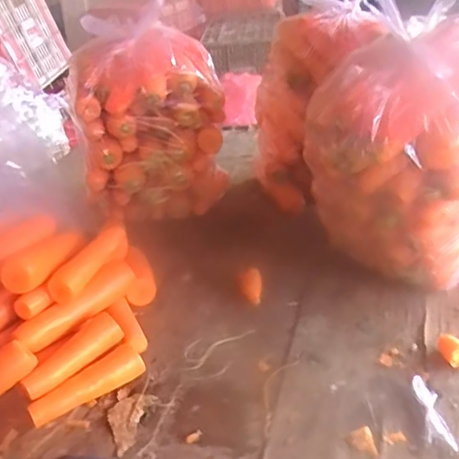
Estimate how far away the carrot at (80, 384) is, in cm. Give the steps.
Endpoints: (33, 423), (139, 354)
Physical span ≈ 15.2 cm
Span in pixels = sqrt((139 - 33)^2 + (423 - 354)^2) = 126 px
Focal length ≈ 570 px
Distance from the camera = focal length * physical span / span in pixels = 570 * 15.2 / 126 = 68.8 cm
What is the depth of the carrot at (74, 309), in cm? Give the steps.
Endpoints: (22, 344), (131, 268)
Physical span ≈ 17.2 cm
Span in pixels = sqrt((131 - 22)^2 + (344 - 268)^2) = 133 px
Distance from the camera = focal length * physical span / span in pixels = 570 * 17.2 / 133 = 73.7 cm
